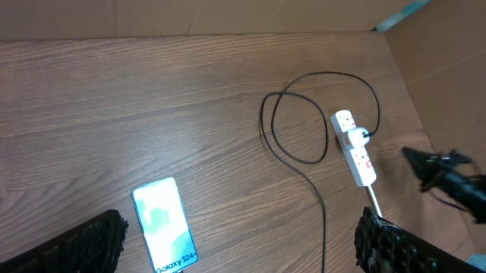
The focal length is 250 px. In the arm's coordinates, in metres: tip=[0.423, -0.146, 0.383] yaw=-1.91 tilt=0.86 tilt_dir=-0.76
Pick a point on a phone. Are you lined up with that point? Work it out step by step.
Phone: at (172, 254)
Going straight down, the gripper lands at: (148, 215)
Offset right in the image ≈ 0.047 m
Offset up in the image ≈ -0.065 m
Image right, in the arm's axes = (cos(yaw), sin(yaw)) = (cos(-1.91), sin(-1.91)) = (-0.333, -0.943)
Image up, in the arm's axes = (-sin(yaw), cos(yaw)) = (0.943, -0.333)
Move = offset right × image right + offset up × image up = 0.047 × (-0.333, -0.943) + (-0.065) × (0.943, -0.333) = (-0.077, -0.023) m
New position = tip + move = (0.423, -0.146) + (-0.077, -0.023) = (0.346, -0.169) m
Length of the move = √((-0.077)² + (-0.023)²) = 0.080 m
Lined up (within 0.02 m)? 0.080 ≥ 0.02, so no
